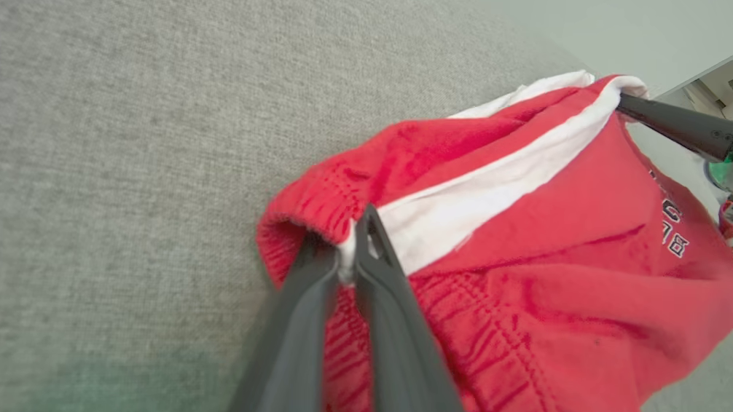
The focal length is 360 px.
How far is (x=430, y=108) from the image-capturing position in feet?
0.52

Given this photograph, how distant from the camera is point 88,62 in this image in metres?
0.09

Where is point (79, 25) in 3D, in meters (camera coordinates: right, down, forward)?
(-0.079, -0.050, 0.087)

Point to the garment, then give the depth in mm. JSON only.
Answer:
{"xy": [524, 250], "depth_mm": 148}

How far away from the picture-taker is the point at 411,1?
0.19 meters

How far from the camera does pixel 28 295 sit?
64 mm

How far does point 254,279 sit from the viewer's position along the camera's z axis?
3.54 inches

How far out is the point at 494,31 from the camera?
0.23 metres

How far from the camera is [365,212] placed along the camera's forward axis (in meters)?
0.10

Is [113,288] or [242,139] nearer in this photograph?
[113,288]

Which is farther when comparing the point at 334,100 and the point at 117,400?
the point at 334,100

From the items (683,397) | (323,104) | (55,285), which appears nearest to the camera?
(55,285)

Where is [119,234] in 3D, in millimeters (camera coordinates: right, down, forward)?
(-57, 7, 76)

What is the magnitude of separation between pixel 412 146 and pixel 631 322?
117mm

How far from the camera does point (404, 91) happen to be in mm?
152

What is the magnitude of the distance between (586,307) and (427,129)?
9.3 centimetres

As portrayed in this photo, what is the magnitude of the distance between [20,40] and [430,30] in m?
0.17

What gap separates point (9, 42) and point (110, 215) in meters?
0.05
